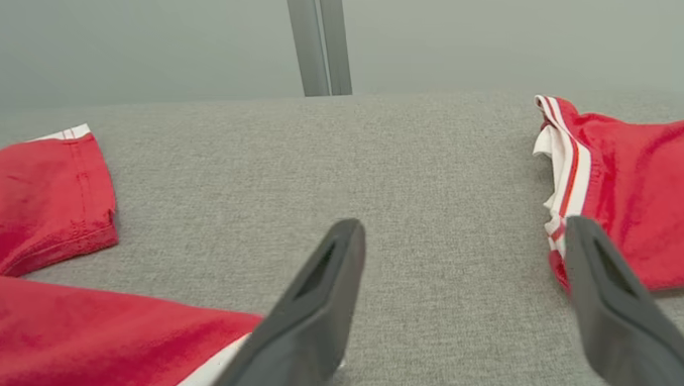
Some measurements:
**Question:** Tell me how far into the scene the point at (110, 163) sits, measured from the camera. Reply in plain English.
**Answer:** 384 mm.

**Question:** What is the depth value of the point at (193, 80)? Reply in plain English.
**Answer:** That's 804 mm.

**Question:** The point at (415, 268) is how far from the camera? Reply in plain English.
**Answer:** I'd estimate 258 mm.

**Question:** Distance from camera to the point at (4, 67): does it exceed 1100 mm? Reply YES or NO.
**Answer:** NO

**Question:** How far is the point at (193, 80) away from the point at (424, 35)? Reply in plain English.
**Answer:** Somewhere around 354 mm.

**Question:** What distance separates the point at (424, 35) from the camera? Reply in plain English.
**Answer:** Maybe 732 mm.

